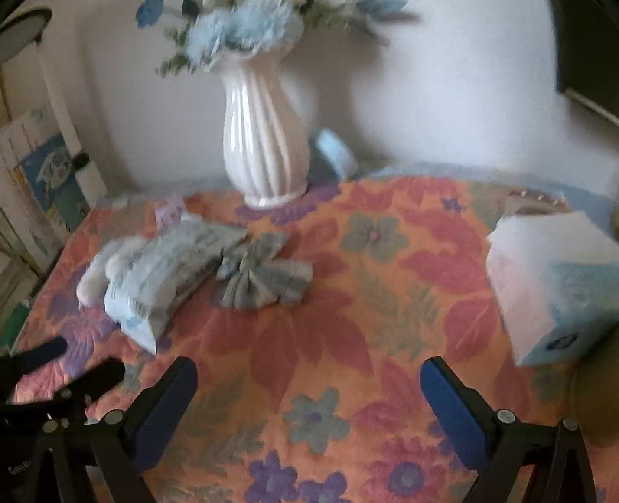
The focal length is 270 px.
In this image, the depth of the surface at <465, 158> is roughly 32.2 cm.
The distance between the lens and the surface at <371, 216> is 24.1 cm.
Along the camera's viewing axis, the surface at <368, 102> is 30.3 cm out.
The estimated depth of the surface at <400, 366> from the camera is 13.2 cm.
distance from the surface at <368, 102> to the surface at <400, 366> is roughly 31.0 cm
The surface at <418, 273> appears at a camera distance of 18.2 cm.
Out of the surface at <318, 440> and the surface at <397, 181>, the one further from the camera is the surface at <397, 181>.
